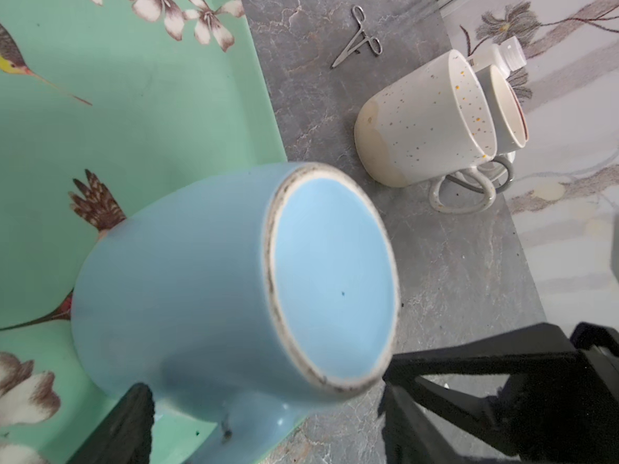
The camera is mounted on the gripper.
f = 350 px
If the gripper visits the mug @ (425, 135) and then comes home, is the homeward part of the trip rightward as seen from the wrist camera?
no
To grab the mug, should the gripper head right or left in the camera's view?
right
